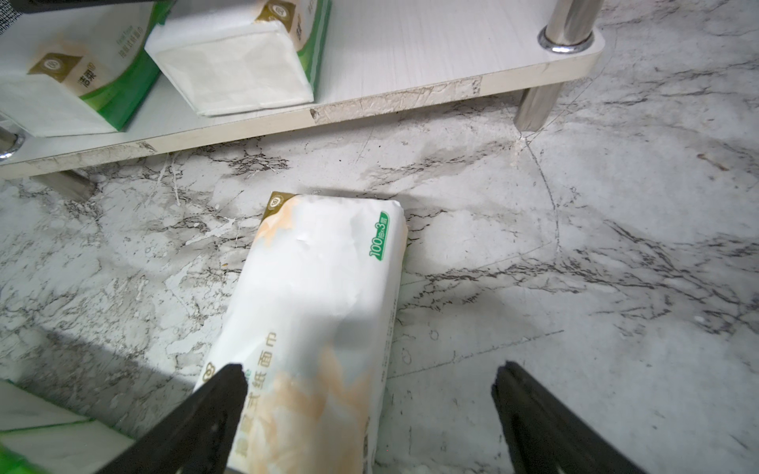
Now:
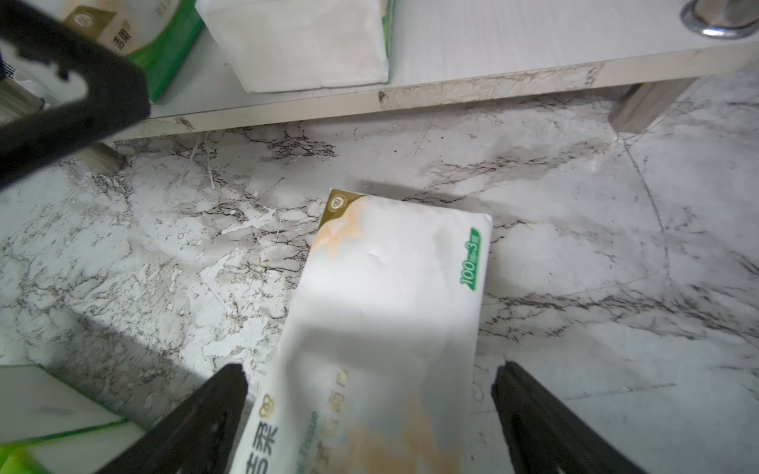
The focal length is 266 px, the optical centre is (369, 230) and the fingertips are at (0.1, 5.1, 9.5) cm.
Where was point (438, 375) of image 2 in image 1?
[347, 329]
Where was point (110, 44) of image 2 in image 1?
[76, 83]
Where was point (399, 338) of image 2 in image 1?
[318, 303]
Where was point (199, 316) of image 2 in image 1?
[164, 319]
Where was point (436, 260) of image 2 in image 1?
[351, 239]
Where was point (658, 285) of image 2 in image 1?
[551, 252]
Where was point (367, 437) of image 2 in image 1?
[289, 383]
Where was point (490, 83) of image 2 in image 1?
[398, 97]
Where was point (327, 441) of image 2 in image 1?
[256, 391]
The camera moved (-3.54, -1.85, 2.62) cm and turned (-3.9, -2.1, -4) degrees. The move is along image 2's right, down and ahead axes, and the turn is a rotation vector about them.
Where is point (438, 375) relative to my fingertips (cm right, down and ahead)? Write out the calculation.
Same point in image 1: (347, 329)
Lens distortion: small
Corrected for the turn = (347, 329) rotated by (3.9, 2.1, 4) degrees = (351, 307)
Shift in x = 351 − 438 = -87 px
Pixels from centre = 351 − 369 = -18 px
Depth = (focal length × move right − pixels from centre × move ahead) / shift = (266 × (-3.54) − (-18) × 2.62) / (-87) = (-941.64 − (-47.16)) / (-87) = -894.48 / (-87) = 10.3 cm
Right of the camera ≈ 2.7 cm
Down from the camera ≈ 5.3 cm
From the fingertips = (right, down, depth) − fingertips = (2.7, 5.3, 10.3) − (0.1, 5.1, 9.5) = (2.6, 0.2, 0.8) cm
If I closed now, would that point be between the fingertips? maybe
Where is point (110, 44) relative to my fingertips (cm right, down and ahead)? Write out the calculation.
Same point in image 1: (76, 83)
Lens distortion: small
Corrected for the turn = (76, 83) rotated by (3.9, 2.1, 4) degrees = (96, 45)
Shift in x = 96 − 110 = -14 px
Pixels from centre = 96 − 369 = -273 px
Depth = (focal length × move right − pixels from centre × move ahead) / shift = (266 × (-3.54) − (-273) × 2.62) / (-14) = (-941.64 − (-715.26)) / (-14) = -226.38 / (-14) = 16.2 cm
Right of the camera ≈ -15.8 cm
Down from the camera ≈ -10.6 cm
From the fingertips = (right, down, depth) − fingertips = (-15.8, -10.6, 16.2) − (0.1, 5.1, 9.5) = (-15.9, -15.7, 6.7) cm
If I closed now, would that point be between the fingertips? no
